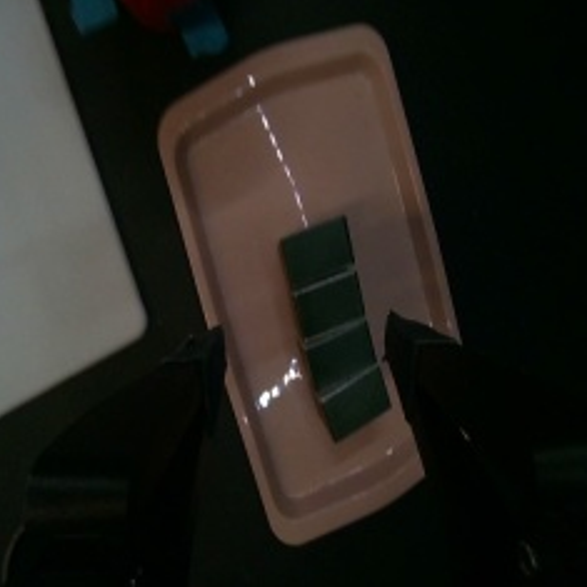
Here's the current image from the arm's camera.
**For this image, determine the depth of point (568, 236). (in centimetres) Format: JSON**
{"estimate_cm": 29}

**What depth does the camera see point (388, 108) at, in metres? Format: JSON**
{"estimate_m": 0.25}

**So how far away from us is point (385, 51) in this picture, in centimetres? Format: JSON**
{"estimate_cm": 25}

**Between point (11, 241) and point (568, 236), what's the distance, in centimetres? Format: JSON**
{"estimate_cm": 37}

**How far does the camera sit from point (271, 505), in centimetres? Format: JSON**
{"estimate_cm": 25}

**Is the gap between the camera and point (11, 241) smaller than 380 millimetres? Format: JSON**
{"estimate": true}

